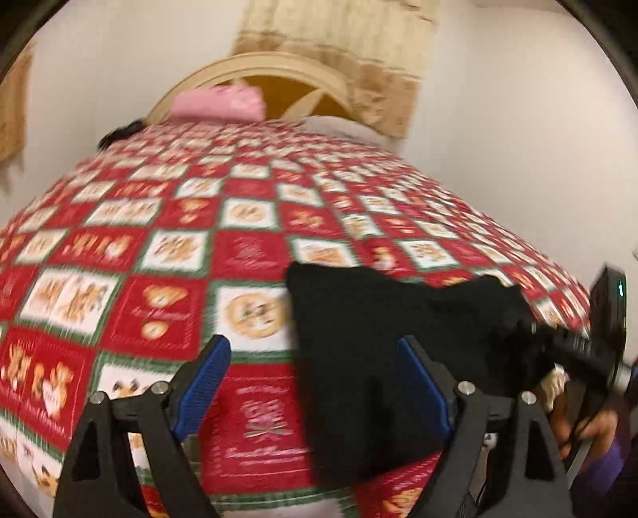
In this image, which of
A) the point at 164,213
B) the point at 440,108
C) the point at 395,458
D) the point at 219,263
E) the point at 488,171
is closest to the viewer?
the point at 395,458

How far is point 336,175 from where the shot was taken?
24.39 inches

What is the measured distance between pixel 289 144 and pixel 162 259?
2.631 feet

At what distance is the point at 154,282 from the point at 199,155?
0.492m

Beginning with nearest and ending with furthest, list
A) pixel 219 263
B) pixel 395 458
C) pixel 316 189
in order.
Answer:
pixel 395 458
pixel 219 263
pixel 316 189

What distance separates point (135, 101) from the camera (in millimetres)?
1125

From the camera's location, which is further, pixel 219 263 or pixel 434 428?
pixel 219 263

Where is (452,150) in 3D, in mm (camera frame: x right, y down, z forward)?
(1240, -1071, 1693)

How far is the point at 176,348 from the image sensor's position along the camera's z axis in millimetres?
167

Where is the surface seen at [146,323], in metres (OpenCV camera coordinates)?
(-0.145, 0.045, 0.175)

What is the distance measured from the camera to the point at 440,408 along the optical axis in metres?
0.063

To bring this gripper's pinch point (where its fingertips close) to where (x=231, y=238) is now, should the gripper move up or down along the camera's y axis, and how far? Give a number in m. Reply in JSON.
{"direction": "up", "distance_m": 0.077}

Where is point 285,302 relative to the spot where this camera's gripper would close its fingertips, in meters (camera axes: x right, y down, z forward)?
(-0.025, -0.005, 0.105)

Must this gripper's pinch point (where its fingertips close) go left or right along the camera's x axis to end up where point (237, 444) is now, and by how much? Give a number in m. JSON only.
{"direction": "left", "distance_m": 0.048}

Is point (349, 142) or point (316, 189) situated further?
point (349, 142)

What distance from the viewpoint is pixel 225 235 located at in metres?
0.300

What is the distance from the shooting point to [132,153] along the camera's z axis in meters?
0.542

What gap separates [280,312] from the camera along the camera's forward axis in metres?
0.224

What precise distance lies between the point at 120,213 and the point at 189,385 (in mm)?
366

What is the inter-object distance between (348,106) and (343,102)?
50 millimetres

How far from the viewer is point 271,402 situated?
6.08 inches

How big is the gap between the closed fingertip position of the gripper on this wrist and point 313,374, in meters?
0.041

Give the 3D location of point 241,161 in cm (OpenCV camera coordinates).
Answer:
(-17.3, -27.1, 54.2)

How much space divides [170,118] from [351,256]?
140.4cm

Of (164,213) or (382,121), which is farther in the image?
(382,121)

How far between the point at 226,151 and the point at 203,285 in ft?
1.967

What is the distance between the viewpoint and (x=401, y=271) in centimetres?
31.1
